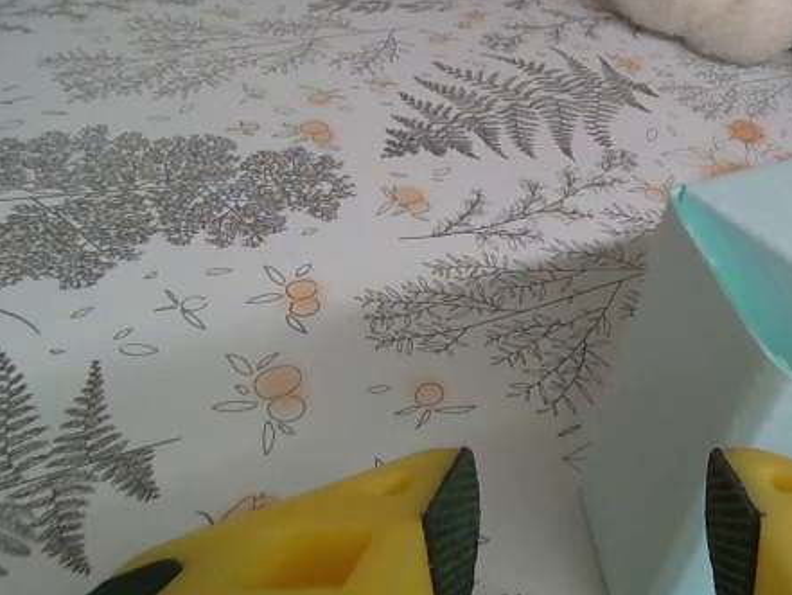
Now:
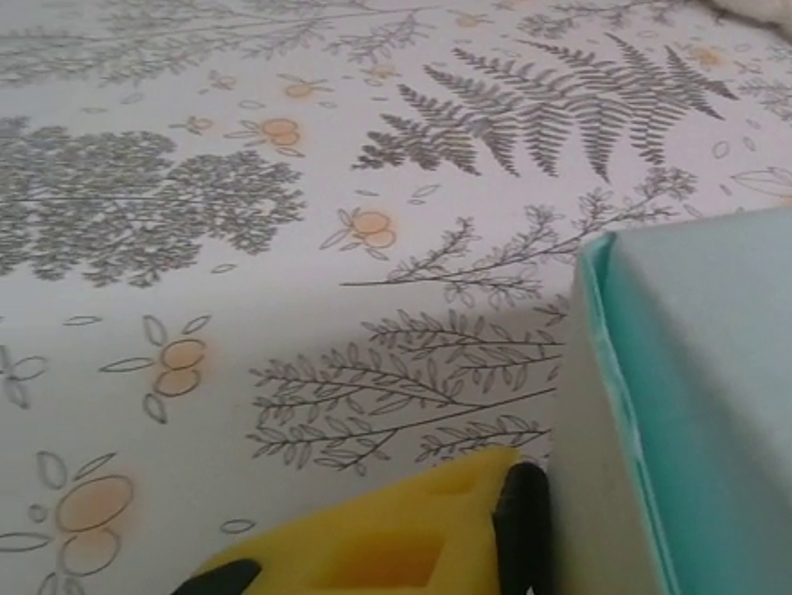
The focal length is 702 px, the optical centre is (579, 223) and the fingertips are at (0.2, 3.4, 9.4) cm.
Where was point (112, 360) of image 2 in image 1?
[252, 295]
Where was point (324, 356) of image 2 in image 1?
[403, 286]
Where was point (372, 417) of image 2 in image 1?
[448, 321]
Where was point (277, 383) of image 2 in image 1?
[375, 304]
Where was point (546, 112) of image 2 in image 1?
[517, 110]
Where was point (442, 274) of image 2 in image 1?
[470, 228]
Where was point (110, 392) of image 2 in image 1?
[259, 316]
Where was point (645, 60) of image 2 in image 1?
[584, 67]
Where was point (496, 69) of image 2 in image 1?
[471, 77]
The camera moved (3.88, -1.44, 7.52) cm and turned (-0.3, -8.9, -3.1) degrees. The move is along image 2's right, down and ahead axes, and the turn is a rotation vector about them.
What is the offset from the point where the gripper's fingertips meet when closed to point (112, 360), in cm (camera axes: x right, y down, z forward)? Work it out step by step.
In image 1: (252, 295)
Lens distortion: small
Corrected for the turn = (252, 295) rotated by (0.3, 8.9, 3.1) degrees = (374, 273)
Parallax in x = 374 − 112 = 262 px
Pixels from centre = 374 − 579 = -205 px
Depth = (focal length × move right − pixels from centre × move ahead) ÷ parallax = (702 × 3.88 − (-205) × 7.52) ÷ 262 = (2723.76 − (-1541.6)) ÷ 262 = 4265.36 ÷ 262 = 16.3 cm
Right of the camera ≈ -11.0 cm
Down from the camera ≈ 3.2 cm
Offset = (right, down, depth) − fingertips = (-11.0, 3.2, 16.3) − (0.2, 3.4, 9.4) = (-11.2, -0.2, 6.9) cm
Would closing now pinch that exact spot? no
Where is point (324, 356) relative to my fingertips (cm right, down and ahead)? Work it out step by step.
In image 1: (403, 286)
Lens distortion: small
Corrected for the turn = (403, 286) rotated by (0.3, 8.9, 3.1) degrees = (512, 274)
Parallax in x = 512 − 324 = 188 px
Pixels from centre = 512 − 579 = -67 px
Depth = (focal length × move right − pixels from centre × move ahead) ÷ parallax = (702 × 3.88 − (-67) × 7.52) ÷ 188 = (2723.76 − (-503.84)) ÷ 188 = 3227.6 ÷ 188 = 17.2 cm
Right of the camera = (x − centre x) × depth ÷ focal length = (324 − 579) × 17.2 ÷ 702 = -6.2 cm
Down from the camera = (y − centre y) × depth ÷ focal length = (356 − 223) × 17.2 ÷ 702 = 3.3 cm
Offset = (right, down, depth) − fingertips = (-6.2, 3.3, 17.2) − (0.2, 3.4, 9.4) = (-6.4, -0.1, 7.8) cm
Would closing now pinch that exact spot? no
